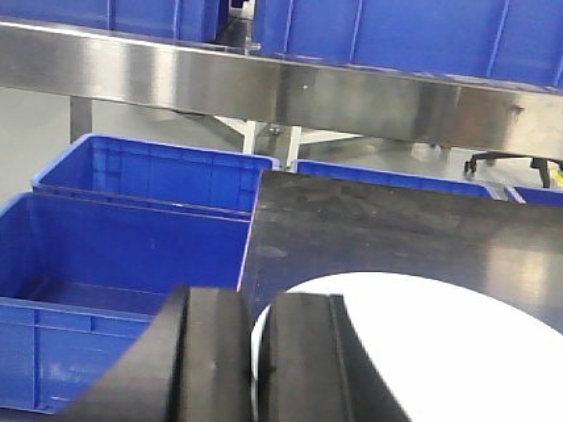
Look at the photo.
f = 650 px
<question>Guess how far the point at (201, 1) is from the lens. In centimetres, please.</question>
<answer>The camera is 59.9cm from the point at (201, 1).</answer>
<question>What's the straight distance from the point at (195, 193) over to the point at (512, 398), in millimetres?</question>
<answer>Roughly 1094mm in a straight line.</answer>
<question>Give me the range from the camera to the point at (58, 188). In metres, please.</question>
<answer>Approximately 1.116m.</answer>
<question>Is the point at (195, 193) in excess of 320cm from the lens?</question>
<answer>Nope</answer>
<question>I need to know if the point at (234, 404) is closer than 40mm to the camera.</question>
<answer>Nope</answer>
